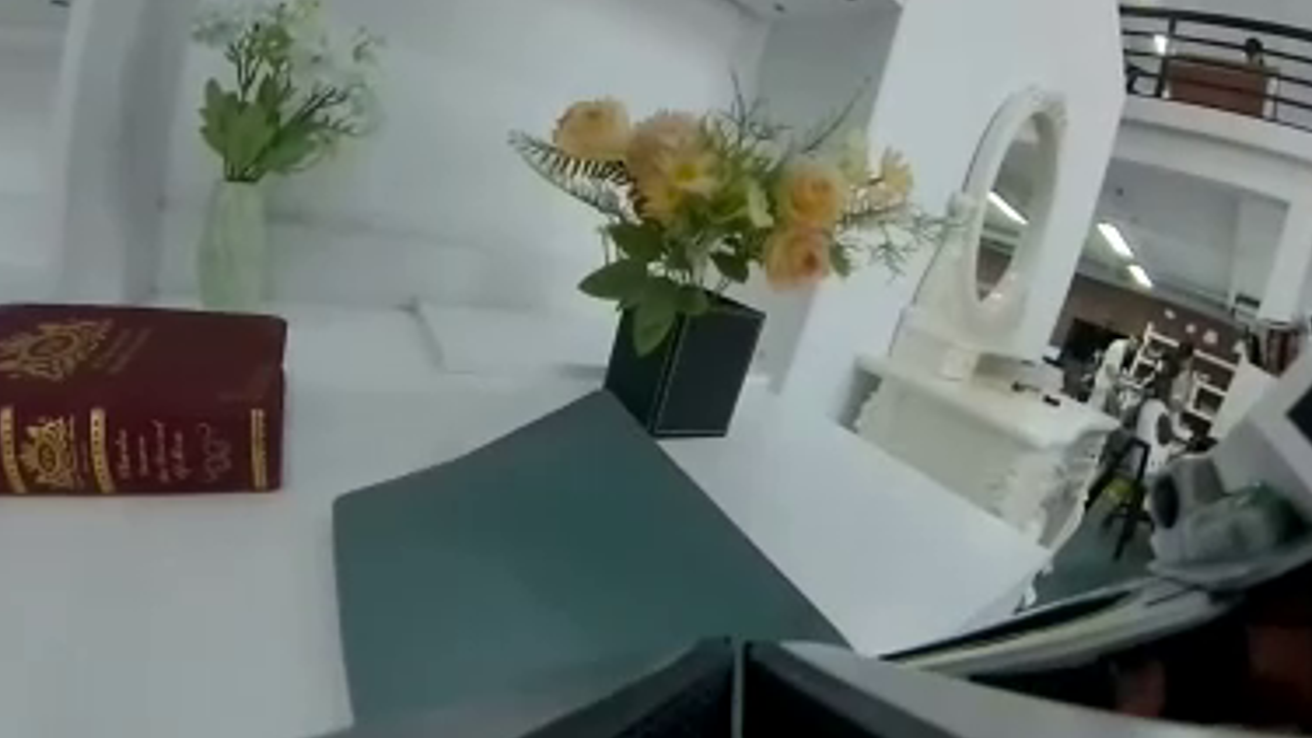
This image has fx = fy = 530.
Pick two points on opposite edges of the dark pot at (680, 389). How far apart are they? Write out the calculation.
Actual size ≈ 12.2 cm
Edge pixels: (607, 369), (746, 369)
Apparent size = 746 − 607 = 139 px
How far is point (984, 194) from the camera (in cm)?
121.2
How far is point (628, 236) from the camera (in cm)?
31.9
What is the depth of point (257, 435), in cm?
20.1
